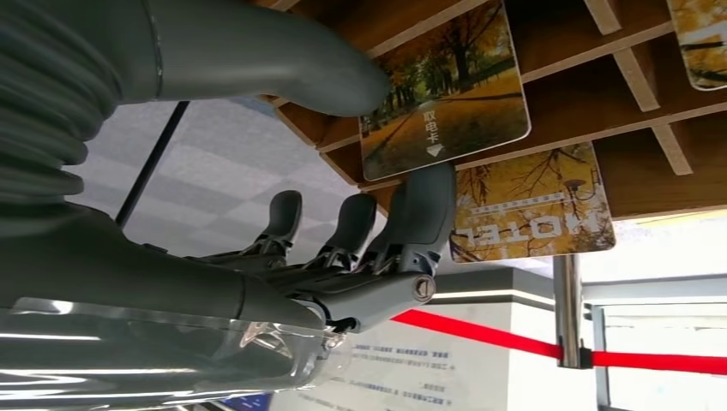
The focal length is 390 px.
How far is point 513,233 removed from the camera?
0.595 feet

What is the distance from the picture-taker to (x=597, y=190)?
0.167 m

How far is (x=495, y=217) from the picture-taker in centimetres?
18.8

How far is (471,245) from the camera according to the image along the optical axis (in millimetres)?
191
